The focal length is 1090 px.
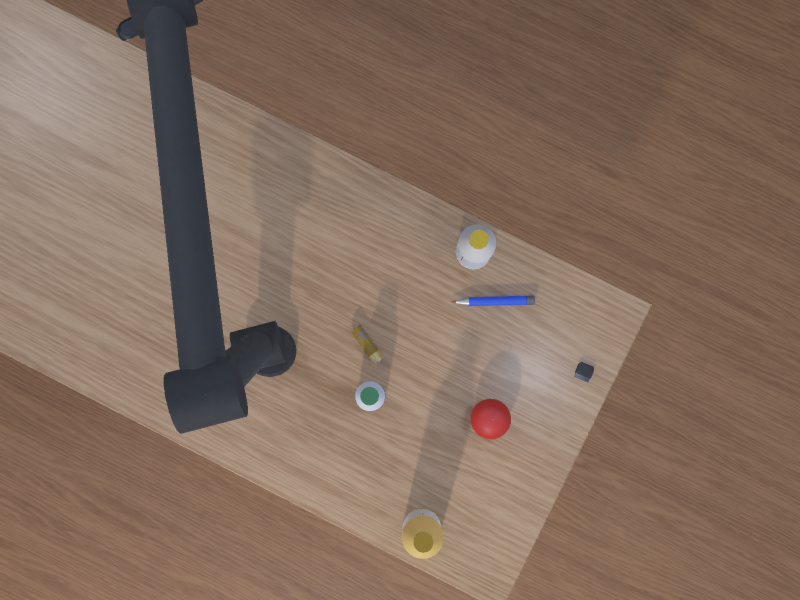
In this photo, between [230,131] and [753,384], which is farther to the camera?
[753,384]

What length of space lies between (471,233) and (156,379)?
594 millimetres

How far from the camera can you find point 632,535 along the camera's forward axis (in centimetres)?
266.1

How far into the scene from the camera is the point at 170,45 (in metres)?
1.299

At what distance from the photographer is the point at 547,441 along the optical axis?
6.040 feet

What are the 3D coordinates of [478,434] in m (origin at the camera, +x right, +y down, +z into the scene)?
(0.130, 0.223, 1.805)

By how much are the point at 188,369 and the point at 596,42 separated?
1926mm

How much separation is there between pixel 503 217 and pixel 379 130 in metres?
0.384

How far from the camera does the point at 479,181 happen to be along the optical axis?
2.740 meters

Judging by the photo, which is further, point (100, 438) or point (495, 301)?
point (100, 438)

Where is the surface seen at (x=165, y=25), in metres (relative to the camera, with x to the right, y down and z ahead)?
(-0.283, -0.331, 1.309)

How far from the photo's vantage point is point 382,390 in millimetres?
1778

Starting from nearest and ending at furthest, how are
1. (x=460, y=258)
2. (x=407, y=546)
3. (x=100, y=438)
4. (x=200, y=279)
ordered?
(x=200, y=279) < (x=407, y=546) < (x=460, y=258) < (x=100, y=438)

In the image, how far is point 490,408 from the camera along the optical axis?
1.788 m

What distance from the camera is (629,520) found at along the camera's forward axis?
2.664 metres

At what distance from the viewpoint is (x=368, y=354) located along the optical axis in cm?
183.8

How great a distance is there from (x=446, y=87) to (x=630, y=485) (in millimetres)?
1096
